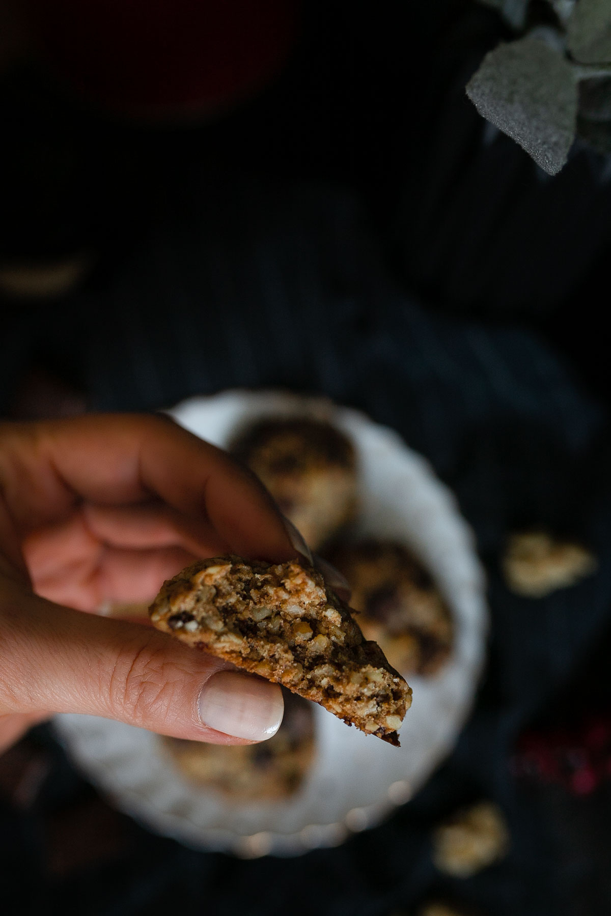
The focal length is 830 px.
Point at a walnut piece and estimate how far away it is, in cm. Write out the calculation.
Position in the image: (543, 563)
Opposite edges: (502, 564), (596, 563)
Size in the image = sqrt((596 - 502)**2 + (564 - 563)**2) = 94 px
Real size ~ 4.0 cm
Distance = focal length * real size / size in the image = 830 * 4.0 / 94 = 35.3 cm
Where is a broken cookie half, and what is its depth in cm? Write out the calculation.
Position in the image: (286, 636)
Opposite edges: (174, 576), (409, 705)
Size in the image = sqrt((409 - 174)**2 + (705 - 576)**2) = 268 px
Real size ~ 6.3 cm
Distance = focal length * real size / size in the image = 830 * 6.3 / 268 = 19.5 cm
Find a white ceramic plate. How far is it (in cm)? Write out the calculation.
Position in the image: (341, 750)
Opposite edges: (223, 849), (421, 461)
Size in the image = sqrt((421 - 223)**2 + (849 - 461)**2) = 436 px
Real size ~ 17.6 cm
Distance = focal length * real size / size in the image = 830 * 17.6 / 436 = 33.5 cm
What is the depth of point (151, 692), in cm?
20.6
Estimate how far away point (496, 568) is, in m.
0.365
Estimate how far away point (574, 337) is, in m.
0.359
